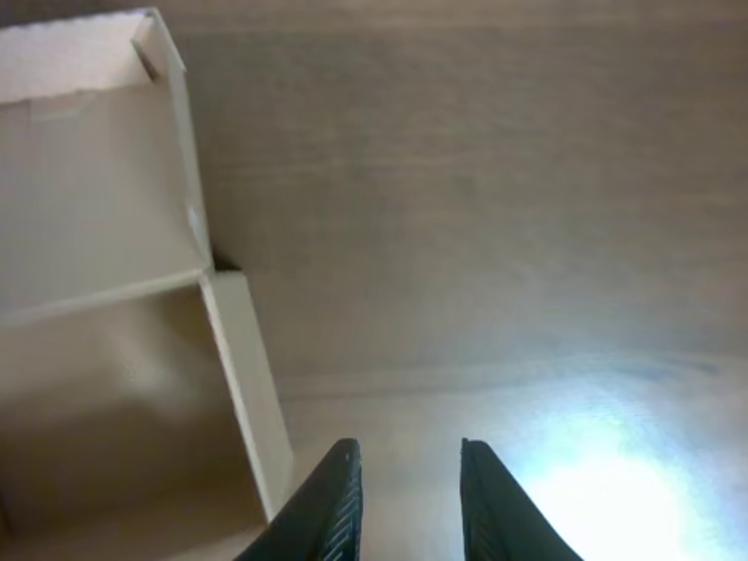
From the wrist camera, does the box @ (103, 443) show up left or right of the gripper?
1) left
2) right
1

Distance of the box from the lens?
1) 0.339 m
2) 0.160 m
1

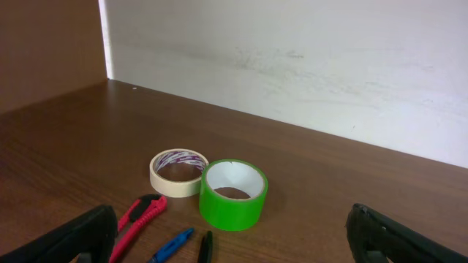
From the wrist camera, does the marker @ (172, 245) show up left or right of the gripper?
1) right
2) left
2

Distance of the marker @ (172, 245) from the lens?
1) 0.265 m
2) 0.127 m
1

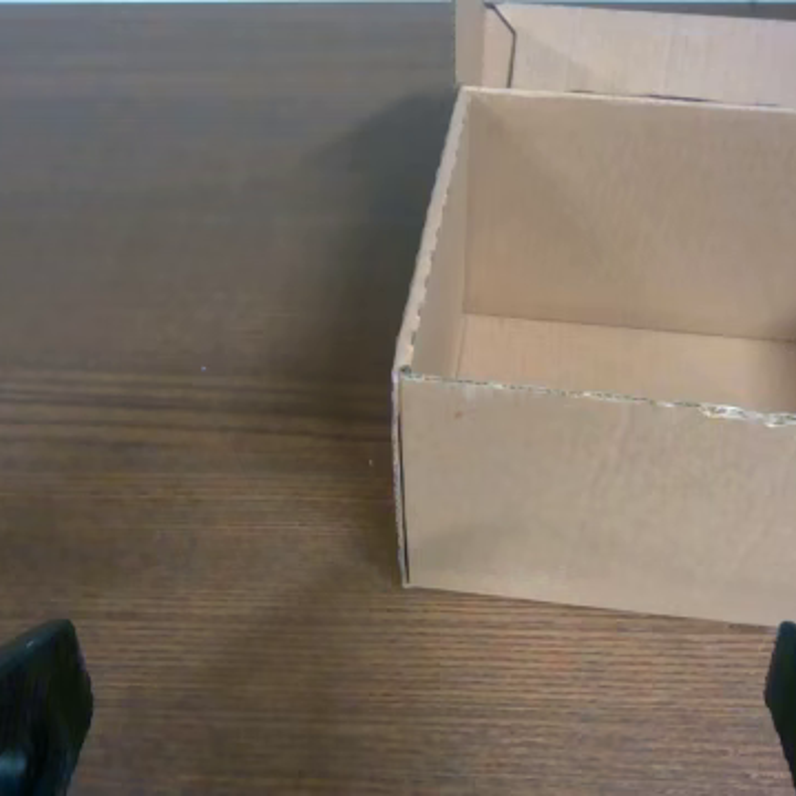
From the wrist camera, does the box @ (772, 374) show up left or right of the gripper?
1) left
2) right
2

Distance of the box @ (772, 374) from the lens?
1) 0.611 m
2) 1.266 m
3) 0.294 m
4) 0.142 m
3

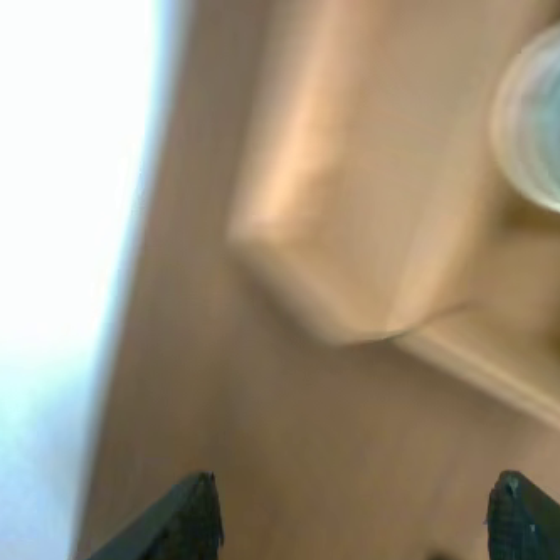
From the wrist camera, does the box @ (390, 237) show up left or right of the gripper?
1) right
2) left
1

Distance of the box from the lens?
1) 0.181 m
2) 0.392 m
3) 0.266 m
2

